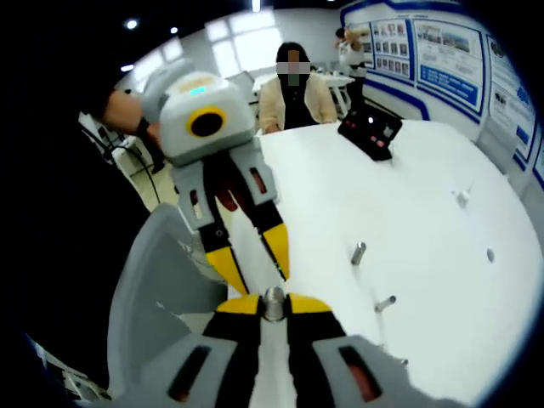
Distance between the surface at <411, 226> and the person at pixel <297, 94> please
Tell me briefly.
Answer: Around 775 mm, point to point.
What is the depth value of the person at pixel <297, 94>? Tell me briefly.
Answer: Estimated at 743 mm.
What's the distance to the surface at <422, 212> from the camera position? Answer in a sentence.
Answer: The surface at <422, 212> sits about 297 mm away.
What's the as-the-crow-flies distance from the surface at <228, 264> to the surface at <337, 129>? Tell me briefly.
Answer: About 617 mm.
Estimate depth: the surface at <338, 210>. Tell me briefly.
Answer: Roughly 356 mm from the viewpoint.
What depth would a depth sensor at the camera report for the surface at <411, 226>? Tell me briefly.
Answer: Roughly 286 mm.
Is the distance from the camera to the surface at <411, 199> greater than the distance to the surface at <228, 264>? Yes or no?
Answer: yes
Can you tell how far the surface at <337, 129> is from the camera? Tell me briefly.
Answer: 575 mm, roughly.
